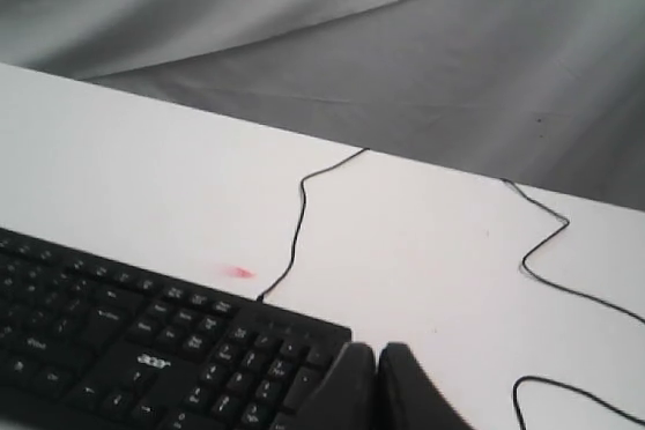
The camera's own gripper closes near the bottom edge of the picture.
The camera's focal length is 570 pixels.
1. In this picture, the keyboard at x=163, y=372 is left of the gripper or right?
Left
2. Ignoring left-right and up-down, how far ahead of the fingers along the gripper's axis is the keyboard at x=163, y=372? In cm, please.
About 21.7 cm
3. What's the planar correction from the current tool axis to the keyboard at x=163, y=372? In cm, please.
13.0 cm left / 12.4 cm down
